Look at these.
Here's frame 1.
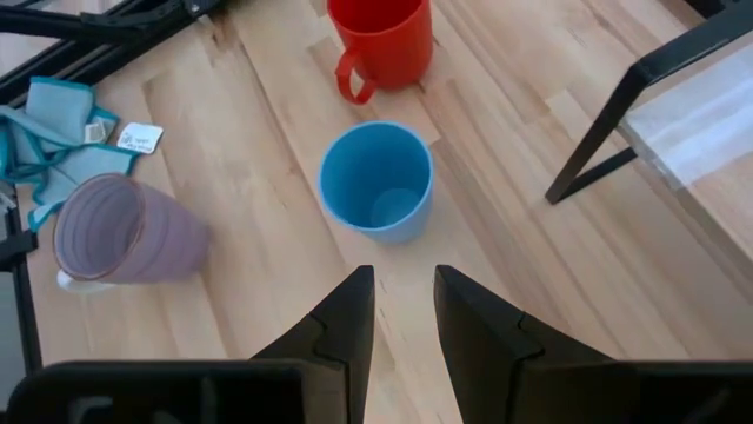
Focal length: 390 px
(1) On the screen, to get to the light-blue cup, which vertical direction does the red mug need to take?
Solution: down
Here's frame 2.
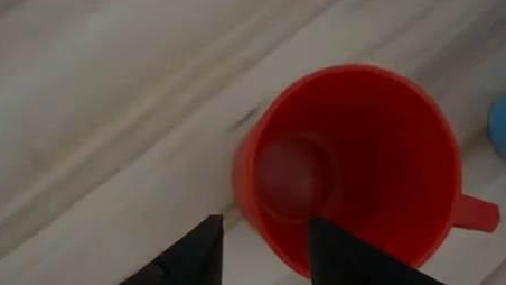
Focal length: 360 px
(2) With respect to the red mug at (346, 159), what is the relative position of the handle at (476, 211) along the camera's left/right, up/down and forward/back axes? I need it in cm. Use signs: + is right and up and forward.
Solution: +3.7, -2.4, -6.0
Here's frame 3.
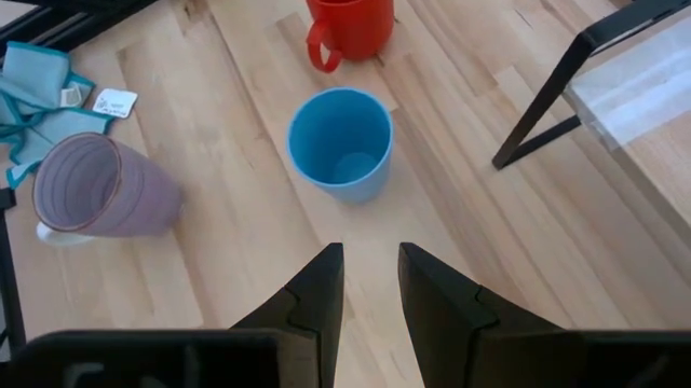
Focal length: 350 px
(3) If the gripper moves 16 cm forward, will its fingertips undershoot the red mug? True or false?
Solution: true
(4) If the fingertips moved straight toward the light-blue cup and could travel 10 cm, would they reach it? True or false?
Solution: false
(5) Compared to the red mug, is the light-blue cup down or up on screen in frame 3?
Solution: down
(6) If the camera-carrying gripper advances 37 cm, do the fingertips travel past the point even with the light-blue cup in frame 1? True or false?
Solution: true
